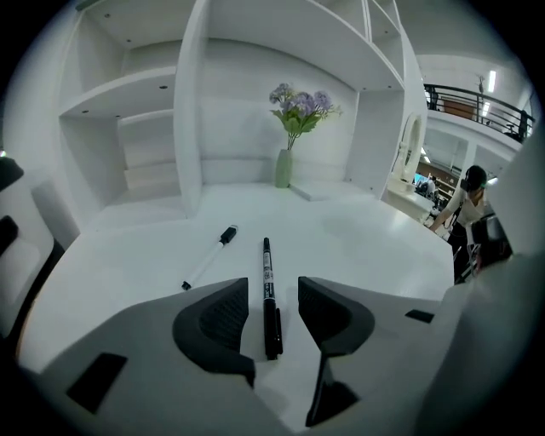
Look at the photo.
pixel (280, 133) to pixel (361, 193) dist (centimetres):
41.2
more distant of the black pen located at (268, 277) / pixel (242, 215):
pixel (242, 215)
pixel (310, 223) z distance from camera (centimetres):
25.4
pixel (331, 143) camera depth (centimetres):
53.6
nearer item, pixel (361, 193) vs pixel (266, 241):
pixel (266, 241)
greater camera distance (pixel (332, 233), pixel (280, 133)):
pixel (280, 133)
estimated 3D distance, the black pen located at (268, 277) to pixel (242, 215) (centimetres):
15.3
